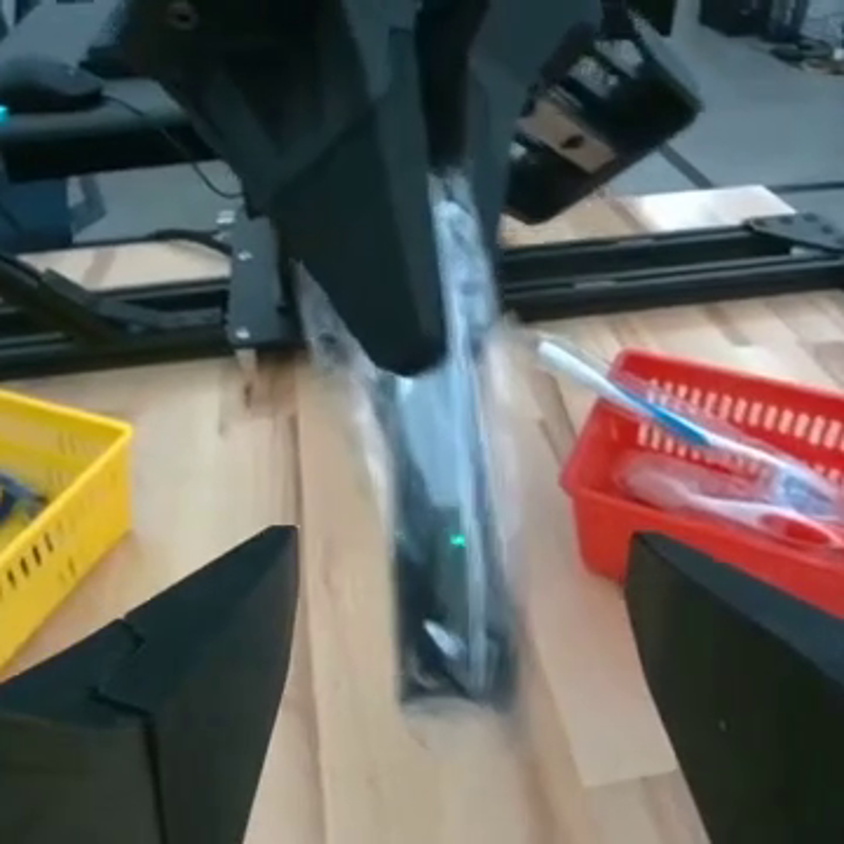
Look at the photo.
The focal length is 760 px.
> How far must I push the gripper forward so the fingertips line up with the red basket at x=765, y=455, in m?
0.224 m.
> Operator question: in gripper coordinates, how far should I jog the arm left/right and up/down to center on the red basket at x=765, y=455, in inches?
6.0 in right; 3.1 in down.
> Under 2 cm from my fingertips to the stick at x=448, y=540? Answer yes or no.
Yes.
